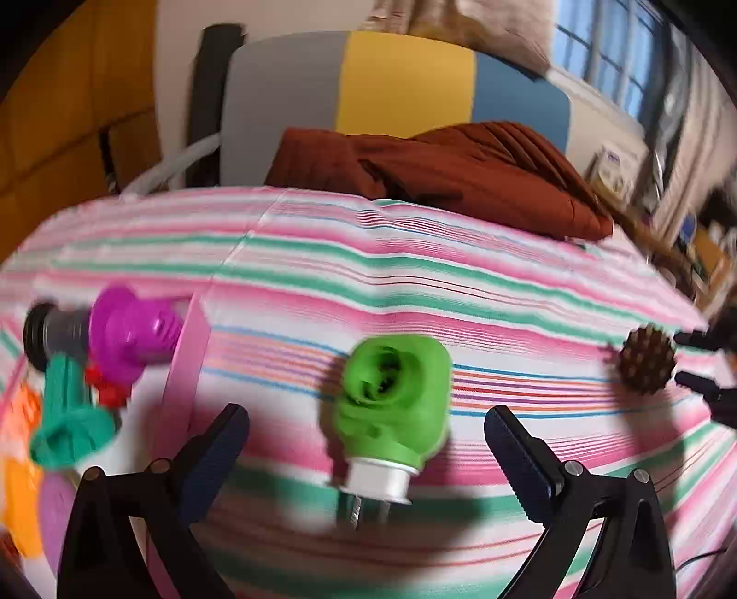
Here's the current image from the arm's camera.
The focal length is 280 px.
camera range to the point at 250,128 (centimetres) ... 65.1
distance the point at 534,278 to the point at 393,529 (centimetres) ... 24.5
the point at 393,529 distance from viewpoint (centimetres) ... 9.9
Euclidean the point at 435,270–the point at 295,359 (centimetres) ... 13.2
